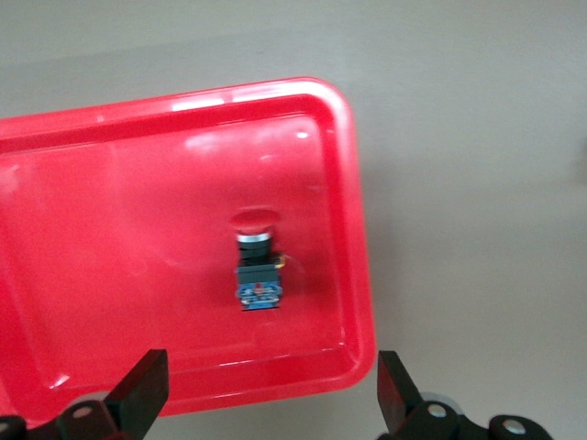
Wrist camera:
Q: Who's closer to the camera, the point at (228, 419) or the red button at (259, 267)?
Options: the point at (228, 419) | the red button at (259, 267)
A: the red button at (259, 267)
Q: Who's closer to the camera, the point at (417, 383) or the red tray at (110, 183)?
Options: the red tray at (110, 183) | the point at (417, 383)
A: the red tray at (110, 183)
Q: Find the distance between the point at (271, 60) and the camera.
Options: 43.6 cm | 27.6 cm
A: 27.6 cm
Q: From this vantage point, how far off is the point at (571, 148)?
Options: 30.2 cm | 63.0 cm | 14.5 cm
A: 30.2 cm
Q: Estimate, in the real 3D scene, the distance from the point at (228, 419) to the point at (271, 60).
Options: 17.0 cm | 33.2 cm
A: 33.2 cm
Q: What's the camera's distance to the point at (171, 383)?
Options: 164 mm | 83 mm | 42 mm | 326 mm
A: 326 mm
